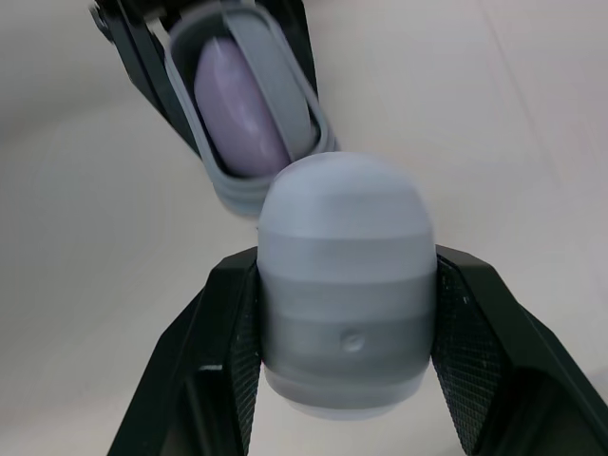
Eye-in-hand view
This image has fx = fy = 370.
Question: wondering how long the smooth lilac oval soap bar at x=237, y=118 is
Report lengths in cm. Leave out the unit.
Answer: 4.1

